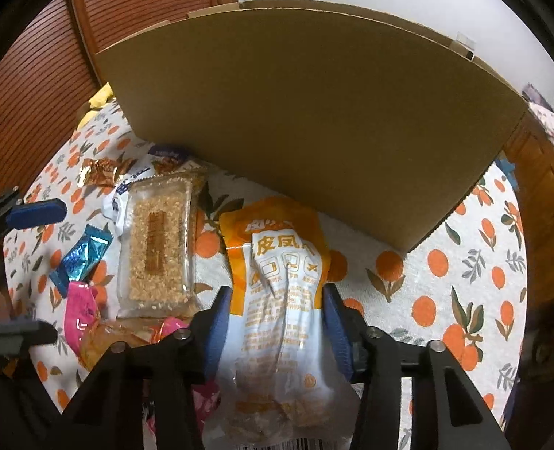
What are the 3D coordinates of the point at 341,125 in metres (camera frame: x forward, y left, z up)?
(0.088, -0.028, 0.043)

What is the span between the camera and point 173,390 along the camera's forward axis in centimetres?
4.7

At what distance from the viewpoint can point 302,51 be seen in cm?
6.6

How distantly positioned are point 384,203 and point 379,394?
9.2 cm

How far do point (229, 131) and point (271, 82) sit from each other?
5.3 cm

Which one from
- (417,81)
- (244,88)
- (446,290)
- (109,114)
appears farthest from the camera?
(109,114)

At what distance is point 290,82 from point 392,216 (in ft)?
0.29

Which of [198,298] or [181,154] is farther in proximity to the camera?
[181,154]

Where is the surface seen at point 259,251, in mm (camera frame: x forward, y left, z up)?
(117, 9, -14)

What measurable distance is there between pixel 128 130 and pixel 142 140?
4.9 centimetres

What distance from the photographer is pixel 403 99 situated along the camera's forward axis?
61 millimetres

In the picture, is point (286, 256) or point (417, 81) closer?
point (417, 81)

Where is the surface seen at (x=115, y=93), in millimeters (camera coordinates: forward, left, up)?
(157, 166, 138)

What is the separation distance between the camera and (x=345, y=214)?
138 millimetres

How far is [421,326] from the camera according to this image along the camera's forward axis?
10.9 centimetres

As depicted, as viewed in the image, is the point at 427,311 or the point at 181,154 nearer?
the point at 427,311

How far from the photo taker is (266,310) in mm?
99

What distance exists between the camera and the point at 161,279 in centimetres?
11.1

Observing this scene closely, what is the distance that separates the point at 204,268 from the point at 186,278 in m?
0.03

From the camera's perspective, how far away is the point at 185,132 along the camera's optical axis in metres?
0.16

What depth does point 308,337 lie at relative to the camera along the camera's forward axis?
88 millimetres

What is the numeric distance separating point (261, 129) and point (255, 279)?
8.1 centimetres

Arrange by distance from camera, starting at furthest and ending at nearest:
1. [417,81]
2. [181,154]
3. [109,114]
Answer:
[109,114], [181,154], [417,81]
